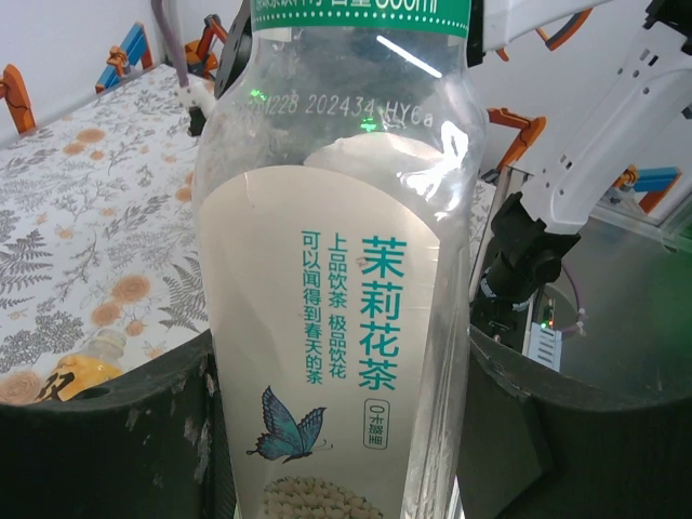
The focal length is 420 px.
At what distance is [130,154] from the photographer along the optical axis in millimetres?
660

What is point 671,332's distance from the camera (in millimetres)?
576

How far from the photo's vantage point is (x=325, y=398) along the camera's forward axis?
7.9cm

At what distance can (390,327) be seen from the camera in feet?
0.236

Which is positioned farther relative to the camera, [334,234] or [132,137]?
[132,137]

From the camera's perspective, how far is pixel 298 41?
0.070 meters

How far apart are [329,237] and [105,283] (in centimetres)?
51.5

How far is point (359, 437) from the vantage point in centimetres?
8.1

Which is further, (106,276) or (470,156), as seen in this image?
(106,276)

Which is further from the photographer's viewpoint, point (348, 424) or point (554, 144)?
point (554, 144)

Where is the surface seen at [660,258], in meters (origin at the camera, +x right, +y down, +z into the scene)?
(0.513, -0.002, 0.676)

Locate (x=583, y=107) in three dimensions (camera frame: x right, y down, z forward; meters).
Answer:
(0.387, -0.245, 0.672)

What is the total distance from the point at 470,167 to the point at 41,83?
2.786 ft

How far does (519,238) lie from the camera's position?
0.469m

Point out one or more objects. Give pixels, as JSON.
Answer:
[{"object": "clear green-labelled plastic bottle", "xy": [346, 270]}]

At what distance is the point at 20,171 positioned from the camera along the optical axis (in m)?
0.602

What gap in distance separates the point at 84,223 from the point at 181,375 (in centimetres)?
57.2

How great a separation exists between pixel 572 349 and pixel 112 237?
60.7cm
